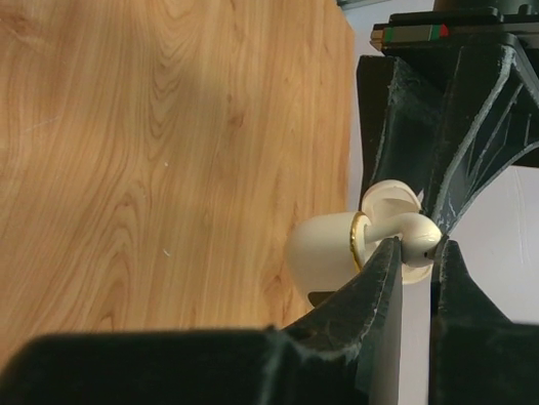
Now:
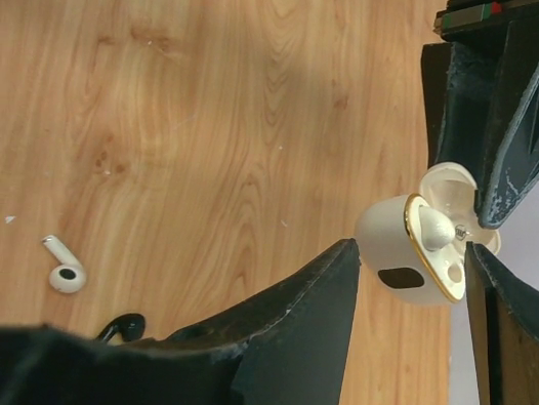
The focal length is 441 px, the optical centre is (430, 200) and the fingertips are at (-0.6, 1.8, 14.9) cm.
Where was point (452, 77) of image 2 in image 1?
[393, 92]
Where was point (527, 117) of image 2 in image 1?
[473, 141]
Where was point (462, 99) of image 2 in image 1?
[401, 117]
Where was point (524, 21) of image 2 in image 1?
[475, 48]
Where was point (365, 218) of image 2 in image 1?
[301, 236]
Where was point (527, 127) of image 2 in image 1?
[468, 151]
